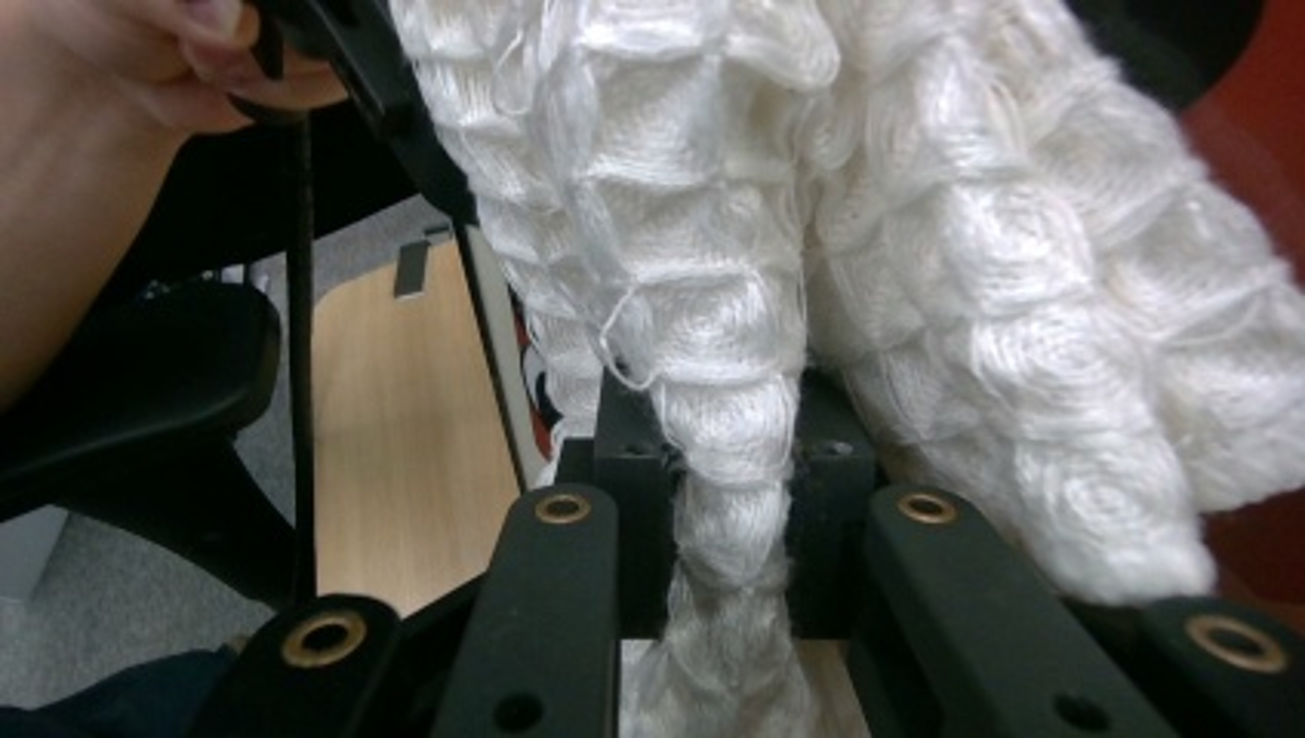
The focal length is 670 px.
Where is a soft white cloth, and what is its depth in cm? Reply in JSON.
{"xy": [872, 173], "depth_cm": 7.2}
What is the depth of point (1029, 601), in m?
0.06
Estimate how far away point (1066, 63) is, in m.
0.07
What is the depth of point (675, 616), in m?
0.08
